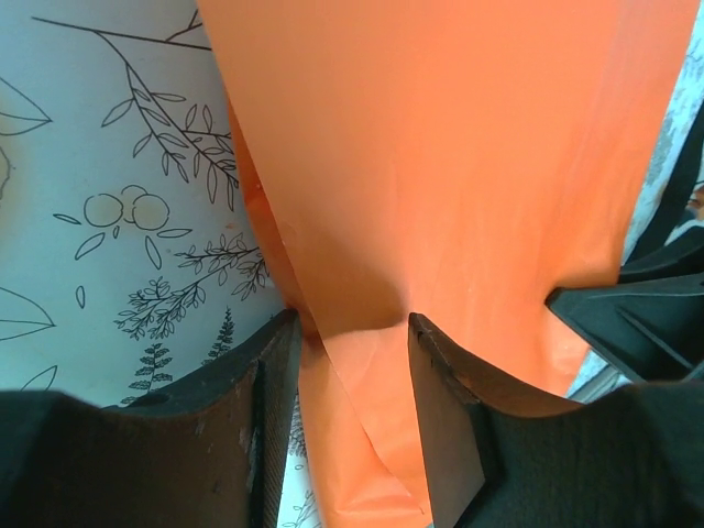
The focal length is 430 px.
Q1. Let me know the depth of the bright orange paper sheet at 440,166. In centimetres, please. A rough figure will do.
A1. Its depth is about 15cm.

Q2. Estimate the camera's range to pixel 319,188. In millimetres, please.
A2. The depth is 127mm.

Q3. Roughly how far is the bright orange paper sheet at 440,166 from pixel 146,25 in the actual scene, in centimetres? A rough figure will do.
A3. Straight line: 10cm.

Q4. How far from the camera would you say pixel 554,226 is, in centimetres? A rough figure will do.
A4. Maybe 21cm.

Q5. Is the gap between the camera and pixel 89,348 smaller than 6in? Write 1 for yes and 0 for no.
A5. 1

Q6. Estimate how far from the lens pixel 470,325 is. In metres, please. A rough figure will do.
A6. 0.20m from the camera.

